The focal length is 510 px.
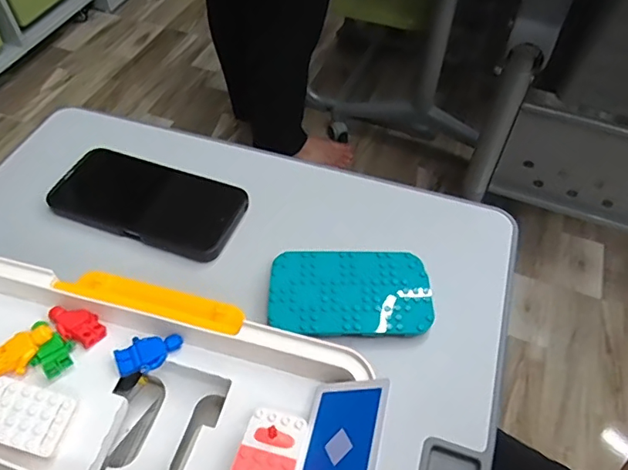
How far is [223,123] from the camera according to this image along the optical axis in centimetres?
150.0

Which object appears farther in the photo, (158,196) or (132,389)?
(158,196)

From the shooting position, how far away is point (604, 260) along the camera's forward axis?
117.8cm

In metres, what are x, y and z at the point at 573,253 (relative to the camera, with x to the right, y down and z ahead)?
(0.614, 0.043, 1.195)

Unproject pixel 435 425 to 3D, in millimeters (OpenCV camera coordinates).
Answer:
(84, 132, 349)

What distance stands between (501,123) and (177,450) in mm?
845

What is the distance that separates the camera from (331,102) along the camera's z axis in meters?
1.475

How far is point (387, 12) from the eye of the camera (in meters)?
1.258

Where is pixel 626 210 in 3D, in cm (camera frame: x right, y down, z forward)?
(59.5, -4.6, 96.1)

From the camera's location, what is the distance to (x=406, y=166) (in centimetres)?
136.9

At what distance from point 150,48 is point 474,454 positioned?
1750 millimetres

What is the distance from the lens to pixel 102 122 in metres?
0.526

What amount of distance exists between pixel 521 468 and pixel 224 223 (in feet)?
1.266

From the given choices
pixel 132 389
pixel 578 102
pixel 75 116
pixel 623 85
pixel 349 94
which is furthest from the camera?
pixel 349 94

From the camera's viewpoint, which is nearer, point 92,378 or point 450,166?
point 92,378

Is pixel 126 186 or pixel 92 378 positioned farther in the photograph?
pixel 126 186

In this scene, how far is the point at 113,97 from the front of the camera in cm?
157.9

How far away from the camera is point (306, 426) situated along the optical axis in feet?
0.932

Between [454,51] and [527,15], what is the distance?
0.926m

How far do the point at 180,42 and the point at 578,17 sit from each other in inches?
53.05

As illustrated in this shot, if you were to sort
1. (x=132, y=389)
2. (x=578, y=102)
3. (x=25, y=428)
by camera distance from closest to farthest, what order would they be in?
(x=25, y=428)
(x=132, y=389)
(x=578, y=102)

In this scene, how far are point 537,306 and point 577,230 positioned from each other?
24.1cm

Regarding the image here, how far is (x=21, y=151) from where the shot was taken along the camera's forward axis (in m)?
0.506
